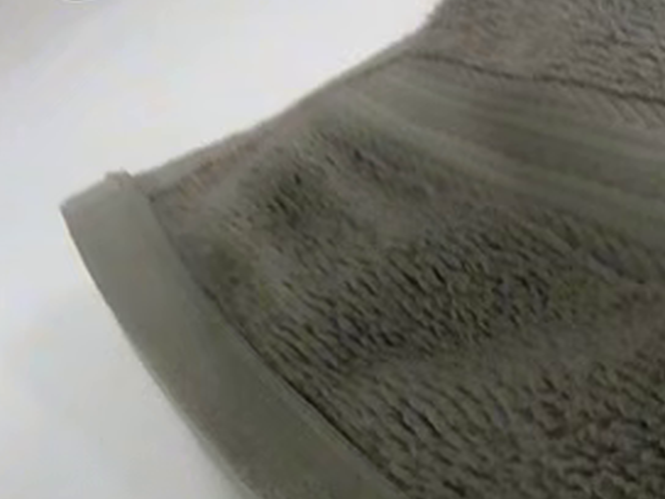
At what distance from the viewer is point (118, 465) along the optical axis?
241mm

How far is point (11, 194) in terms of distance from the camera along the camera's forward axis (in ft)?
1.284

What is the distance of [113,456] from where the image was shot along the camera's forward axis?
9.59 inches

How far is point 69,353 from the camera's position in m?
0.286

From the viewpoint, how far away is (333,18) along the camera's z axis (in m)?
0.367

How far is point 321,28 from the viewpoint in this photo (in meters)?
0.365
